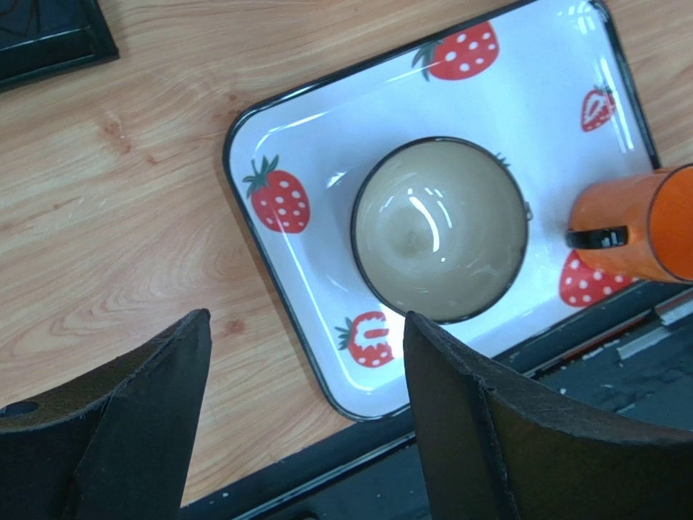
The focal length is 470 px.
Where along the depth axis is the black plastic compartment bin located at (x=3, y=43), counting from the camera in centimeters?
27.9 centimeters.
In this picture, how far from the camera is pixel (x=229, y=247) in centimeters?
35.9 centimeters.
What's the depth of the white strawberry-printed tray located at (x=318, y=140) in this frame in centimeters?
37.0 centimeters.
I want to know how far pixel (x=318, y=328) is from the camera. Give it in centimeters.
37.3 centimeters.
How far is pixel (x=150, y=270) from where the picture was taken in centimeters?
34.5 centimeters.
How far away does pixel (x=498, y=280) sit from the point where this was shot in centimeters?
34.6 centimeters.
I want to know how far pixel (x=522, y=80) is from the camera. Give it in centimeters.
41.4 centimeters.
